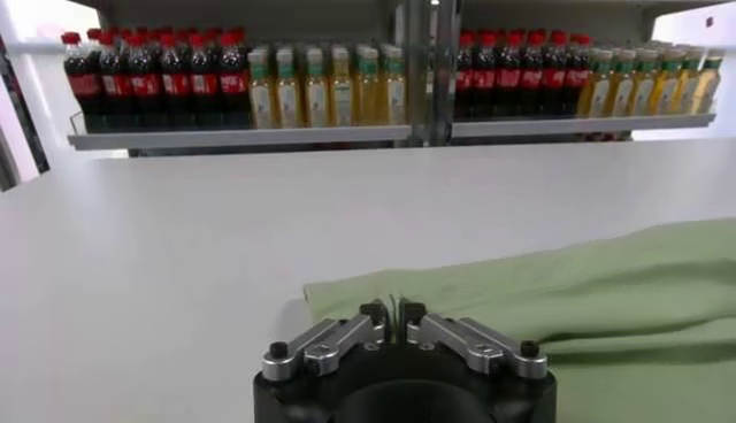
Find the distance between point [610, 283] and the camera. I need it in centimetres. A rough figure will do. Its depth is about 28 centimetres.
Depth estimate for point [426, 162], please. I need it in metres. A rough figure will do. Approximately 0.55 metres.
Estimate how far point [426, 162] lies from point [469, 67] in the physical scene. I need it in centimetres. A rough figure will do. Best guess: 63 centimetres.
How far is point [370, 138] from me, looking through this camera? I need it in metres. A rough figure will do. I'd say 1.06 metres.
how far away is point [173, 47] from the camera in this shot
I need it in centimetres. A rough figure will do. Close to 94 centimetres.
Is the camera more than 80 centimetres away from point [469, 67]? Yes
